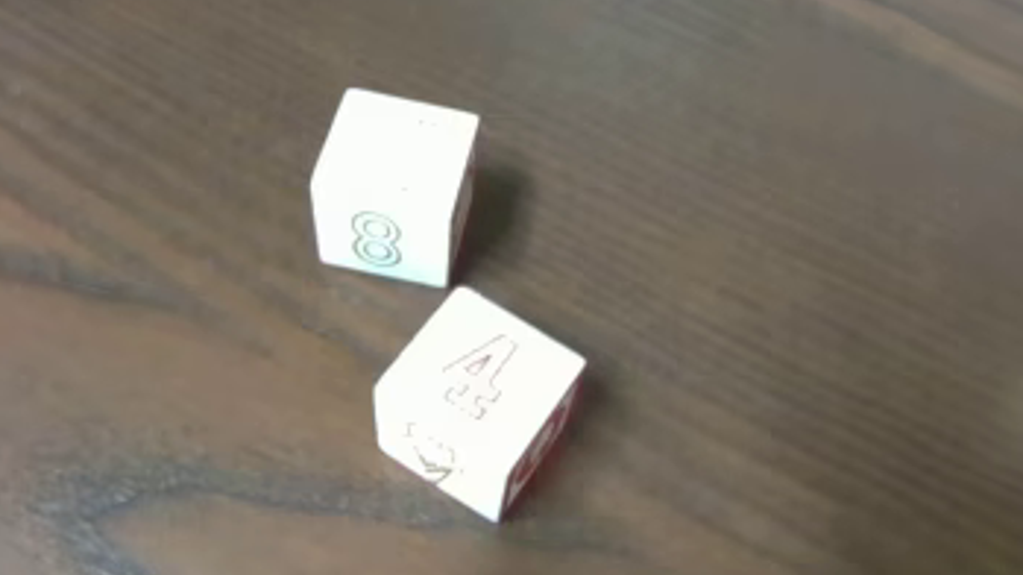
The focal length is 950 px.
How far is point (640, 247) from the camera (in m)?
0.24
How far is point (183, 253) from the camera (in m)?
0.22
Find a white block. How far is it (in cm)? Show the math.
Location: (391, 183)
Endpoints: (373, 271), (409, 101)
Size in pixels = √((409 − 373)² + (271 − 101)²) = 174 px
Actual size ≈ 3.8 cm
Depth = focal length × actual size ÷ size in pixels = 950 × 3.8 ÷ 174 = 20.7 cm
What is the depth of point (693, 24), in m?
0.28
